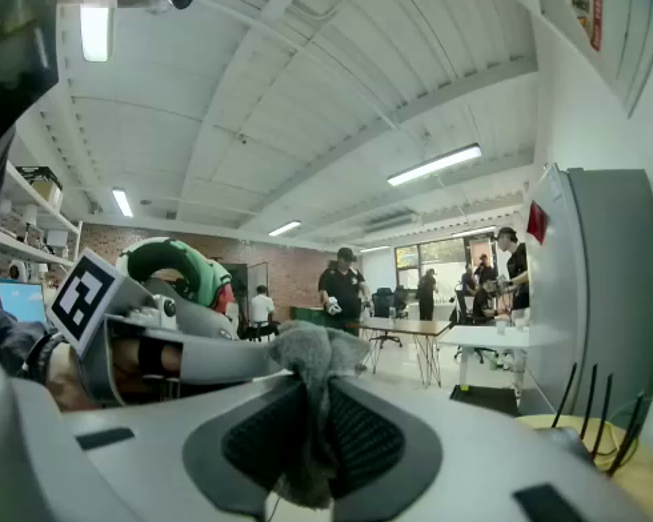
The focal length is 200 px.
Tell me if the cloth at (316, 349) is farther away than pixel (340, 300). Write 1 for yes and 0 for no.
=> 0
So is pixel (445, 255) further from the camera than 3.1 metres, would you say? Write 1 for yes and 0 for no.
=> 1
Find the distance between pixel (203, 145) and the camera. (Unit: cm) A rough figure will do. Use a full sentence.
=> Seen from the camera, pixel (203, 145) lies at a depth of 190 centimetres.
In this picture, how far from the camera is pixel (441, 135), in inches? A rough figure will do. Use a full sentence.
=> Seen from the camera, pixel (441, 135) lies at a depth of 83 inches.
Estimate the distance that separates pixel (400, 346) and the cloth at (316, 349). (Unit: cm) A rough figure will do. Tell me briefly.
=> From pixel (400, 346) to the cloth at (316, 349) it is 401 centimetres.
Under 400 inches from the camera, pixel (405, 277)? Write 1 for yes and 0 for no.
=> 1
